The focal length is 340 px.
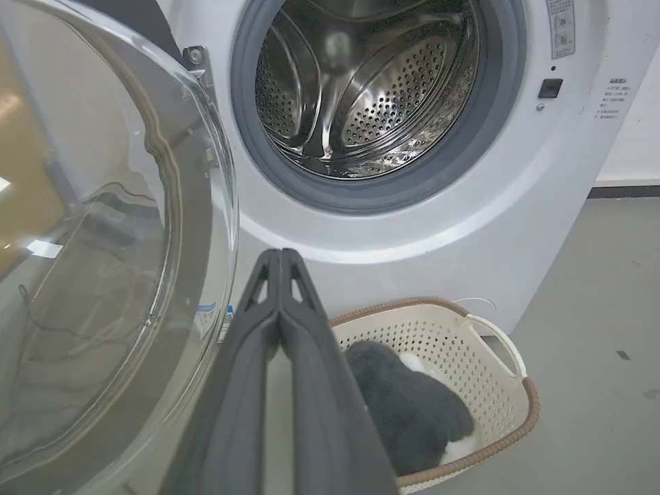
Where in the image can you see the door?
(56, 275)

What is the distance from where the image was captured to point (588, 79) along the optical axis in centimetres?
40.6

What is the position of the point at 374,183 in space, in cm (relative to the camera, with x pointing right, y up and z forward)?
(6.4, 9.3, 50.1)

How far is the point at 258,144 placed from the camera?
0.429 meters

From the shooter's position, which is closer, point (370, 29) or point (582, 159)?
point (582, 159)

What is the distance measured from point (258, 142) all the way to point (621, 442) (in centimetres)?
73.7

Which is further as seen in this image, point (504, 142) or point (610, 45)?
point (504, 142)

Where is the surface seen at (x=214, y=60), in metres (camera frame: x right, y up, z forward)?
(-0.132, 0.214, 0.364)

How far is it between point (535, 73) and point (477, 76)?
0.062 metres

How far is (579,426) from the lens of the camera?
1.957 ft

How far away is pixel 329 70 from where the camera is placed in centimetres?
72.8

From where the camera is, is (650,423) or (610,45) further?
(650,423)

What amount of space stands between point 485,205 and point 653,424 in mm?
487

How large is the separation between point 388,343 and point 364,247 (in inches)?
7.54

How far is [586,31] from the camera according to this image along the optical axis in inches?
14.94

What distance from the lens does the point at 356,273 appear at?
564 mm

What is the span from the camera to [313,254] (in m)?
0.538

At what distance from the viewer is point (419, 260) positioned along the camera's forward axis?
0.554m
